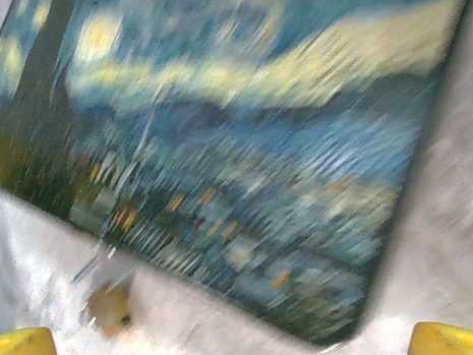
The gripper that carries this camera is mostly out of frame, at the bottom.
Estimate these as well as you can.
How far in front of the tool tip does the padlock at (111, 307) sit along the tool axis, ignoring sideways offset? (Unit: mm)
125 millimeters
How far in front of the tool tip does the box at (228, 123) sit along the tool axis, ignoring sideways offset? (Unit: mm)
76 millimeters
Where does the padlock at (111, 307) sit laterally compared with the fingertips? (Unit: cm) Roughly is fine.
left 8 centimeters
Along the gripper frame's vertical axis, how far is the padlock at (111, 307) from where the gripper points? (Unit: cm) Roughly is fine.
down 10 centimeters
